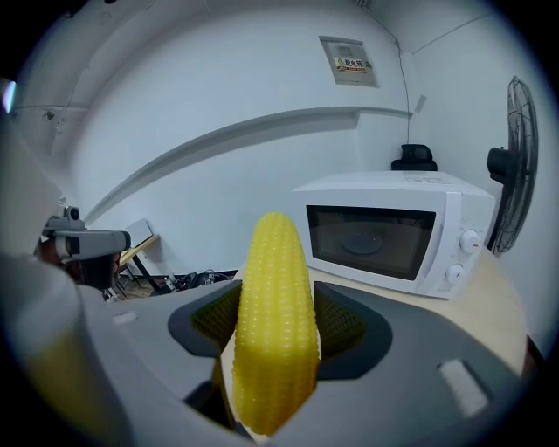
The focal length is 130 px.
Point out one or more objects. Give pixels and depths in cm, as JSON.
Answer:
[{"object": "cob", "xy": [272, 322], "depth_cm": 5.9}]

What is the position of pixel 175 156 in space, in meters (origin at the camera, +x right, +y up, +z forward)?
(-1.017, 0.618, 1.011)

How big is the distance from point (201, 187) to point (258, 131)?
731 mm

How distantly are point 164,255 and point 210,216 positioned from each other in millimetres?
1027

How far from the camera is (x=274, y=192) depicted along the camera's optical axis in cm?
116.7

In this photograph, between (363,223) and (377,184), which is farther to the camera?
(363,223)

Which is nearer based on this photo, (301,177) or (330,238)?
(330,238)

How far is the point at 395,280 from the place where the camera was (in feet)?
0.76

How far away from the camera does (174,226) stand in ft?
4.17

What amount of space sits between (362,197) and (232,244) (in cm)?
134.6

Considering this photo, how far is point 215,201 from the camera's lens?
1.19 meters

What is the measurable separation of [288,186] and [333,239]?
0.91 m

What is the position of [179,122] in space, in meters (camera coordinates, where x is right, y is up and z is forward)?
(-0.833, 0.805, 0.777)

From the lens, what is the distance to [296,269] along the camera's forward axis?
0.09 metres

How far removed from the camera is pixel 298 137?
3.287ft

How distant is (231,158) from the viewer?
1.05 meters

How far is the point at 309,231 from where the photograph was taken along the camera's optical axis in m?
0.35

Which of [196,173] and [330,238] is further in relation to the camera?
[196,173]
